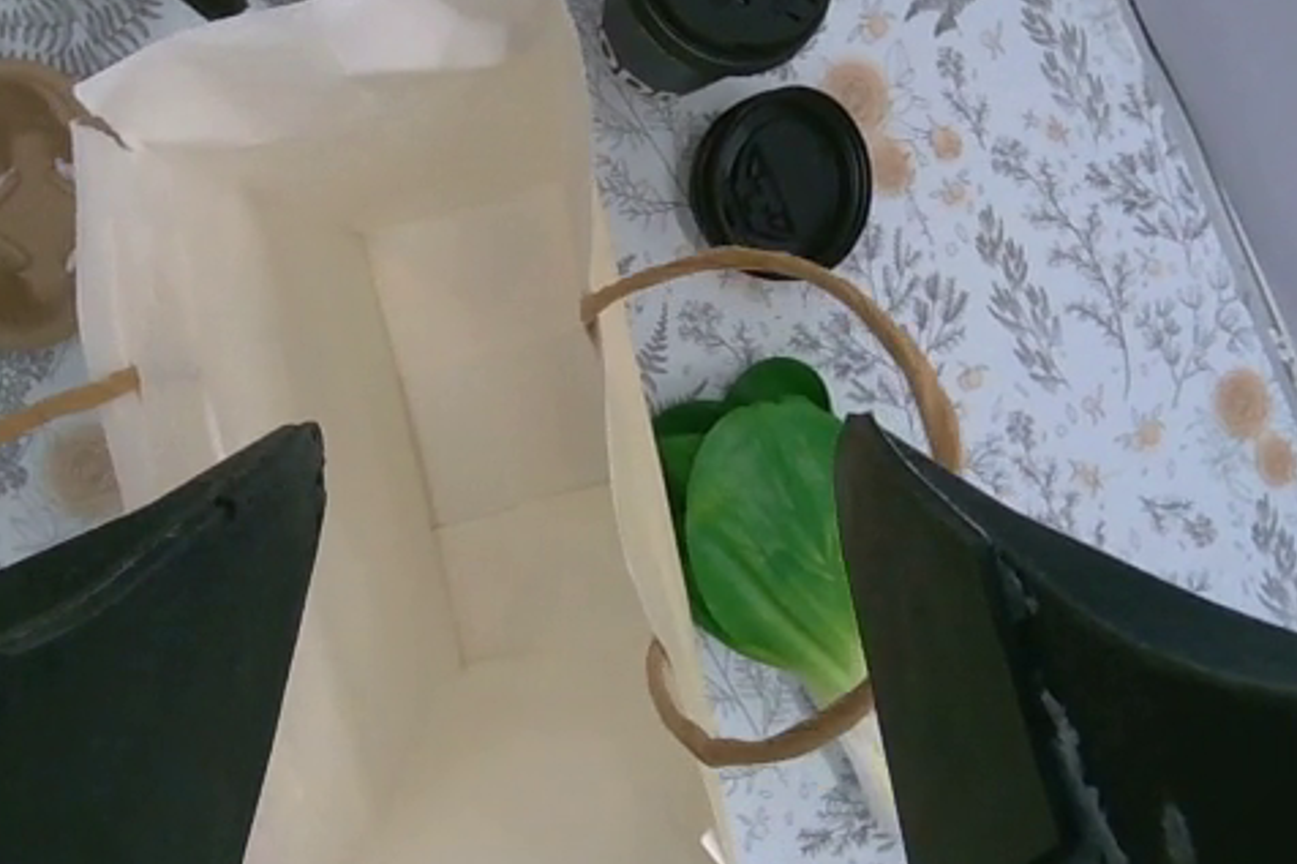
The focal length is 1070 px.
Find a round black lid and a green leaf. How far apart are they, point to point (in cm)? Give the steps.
Round black lid: pixel (780, 164), depth ~ 52.2 cm
Green leaf: pixel (761, 502), depth ~ 46.3 cm
Offset in the image plane ~ 15.5 cm
Depth offset = 52.2 - 46.3 = 5.9 cm
Distance = sqrt(offset in the image plane**2 + depth offset**2) = sqrt(15.5**2 + 5.9**2) = 16.6 cm
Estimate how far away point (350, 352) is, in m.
0.429
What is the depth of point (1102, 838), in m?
0.073
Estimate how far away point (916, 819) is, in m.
0.115
